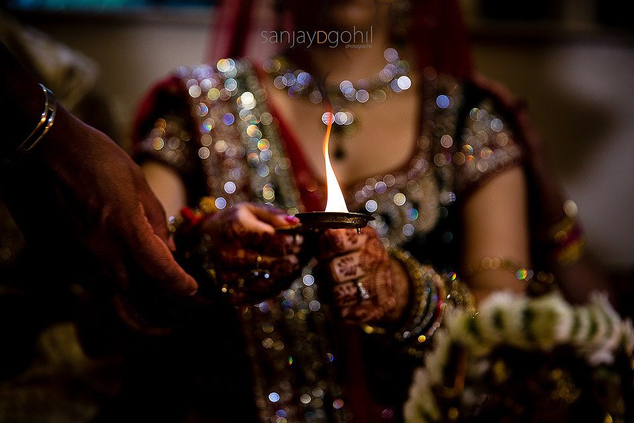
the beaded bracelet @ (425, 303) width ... 8.2 cm
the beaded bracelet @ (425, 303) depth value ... 66.6 cm
